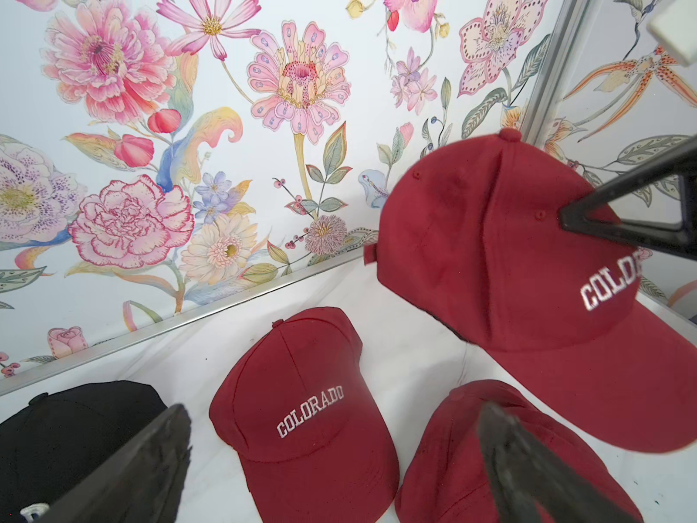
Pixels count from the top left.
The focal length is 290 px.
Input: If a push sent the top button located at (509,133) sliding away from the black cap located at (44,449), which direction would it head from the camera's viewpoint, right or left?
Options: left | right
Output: right
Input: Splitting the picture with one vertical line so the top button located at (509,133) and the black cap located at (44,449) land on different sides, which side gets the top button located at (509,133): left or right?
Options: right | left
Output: right
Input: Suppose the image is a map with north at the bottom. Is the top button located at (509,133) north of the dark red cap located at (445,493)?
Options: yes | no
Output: no
